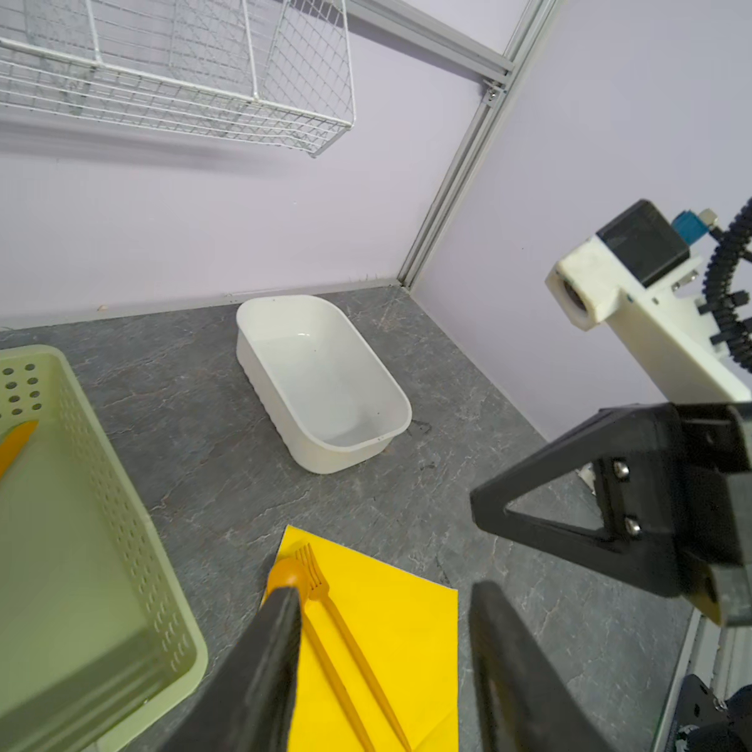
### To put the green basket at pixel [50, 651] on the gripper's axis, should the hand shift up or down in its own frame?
down

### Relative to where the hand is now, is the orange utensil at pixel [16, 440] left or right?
left

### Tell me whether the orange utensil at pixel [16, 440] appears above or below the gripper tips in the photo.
above

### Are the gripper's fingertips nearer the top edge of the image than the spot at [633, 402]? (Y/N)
N

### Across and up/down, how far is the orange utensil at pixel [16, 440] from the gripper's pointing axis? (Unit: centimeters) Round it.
left 32 centimeters, down 14 centimeters

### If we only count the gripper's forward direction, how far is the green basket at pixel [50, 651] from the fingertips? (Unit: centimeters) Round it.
13 centimeters

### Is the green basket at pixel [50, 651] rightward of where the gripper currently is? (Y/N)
N

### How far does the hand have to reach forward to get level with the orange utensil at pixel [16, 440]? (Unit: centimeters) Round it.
26 centimeters

